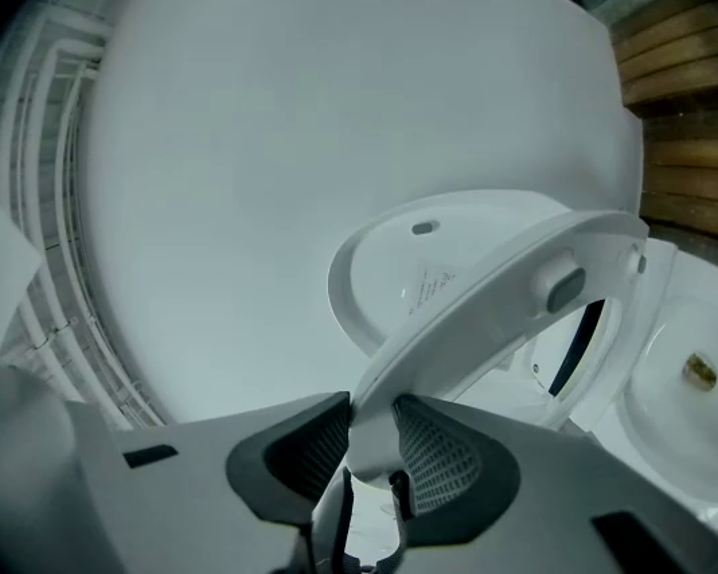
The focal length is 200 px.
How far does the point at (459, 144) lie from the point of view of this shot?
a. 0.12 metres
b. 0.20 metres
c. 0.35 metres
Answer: c
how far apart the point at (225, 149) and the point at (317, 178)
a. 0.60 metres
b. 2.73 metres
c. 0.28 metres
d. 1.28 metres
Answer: c
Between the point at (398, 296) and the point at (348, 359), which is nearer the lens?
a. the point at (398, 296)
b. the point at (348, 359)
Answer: a
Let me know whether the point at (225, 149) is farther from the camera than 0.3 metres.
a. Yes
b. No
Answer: a
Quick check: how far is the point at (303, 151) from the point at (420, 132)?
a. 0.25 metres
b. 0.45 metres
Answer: a
